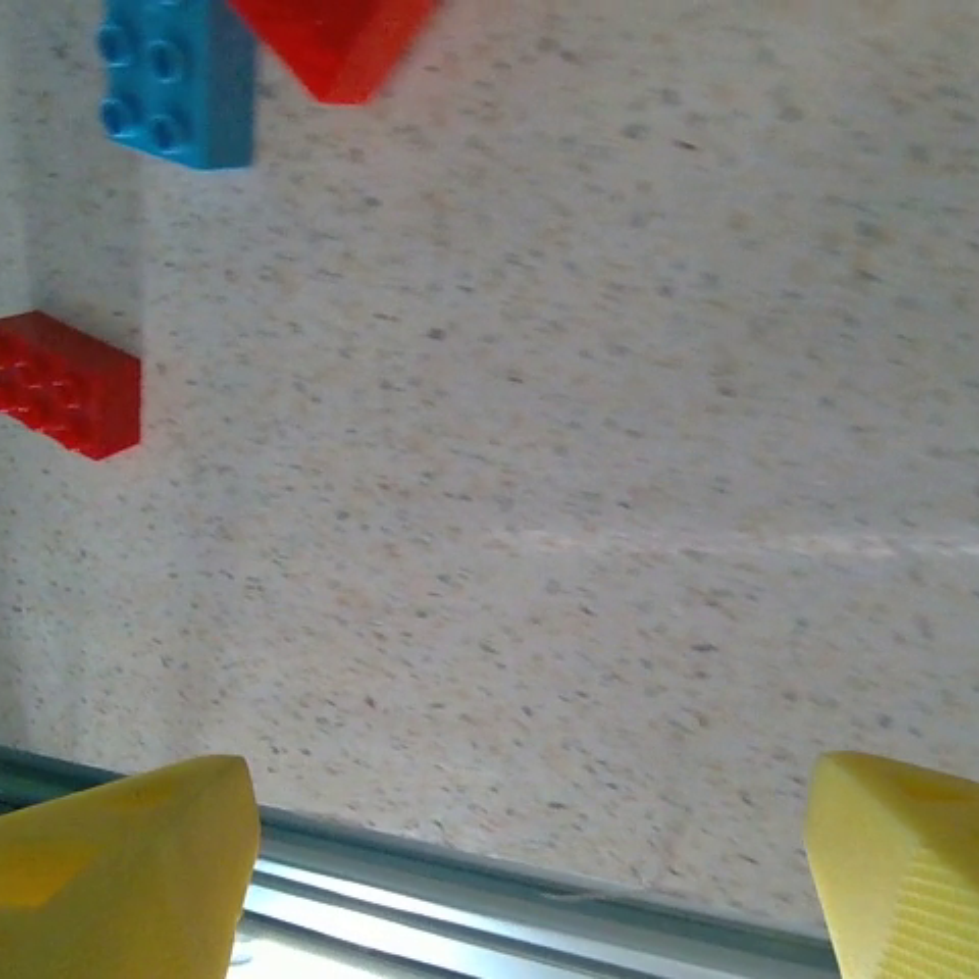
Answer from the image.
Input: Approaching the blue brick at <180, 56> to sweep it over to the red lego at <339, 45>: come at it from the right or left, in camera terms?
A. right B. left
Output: B. left
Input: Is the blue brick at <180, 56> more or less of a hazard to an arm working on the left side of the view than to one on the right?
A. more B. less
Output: A. more
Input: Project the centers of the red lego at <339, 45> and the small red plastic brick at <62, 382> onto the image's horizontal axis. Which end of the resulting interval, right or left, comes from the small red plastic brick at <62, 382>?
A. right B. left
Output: B. left
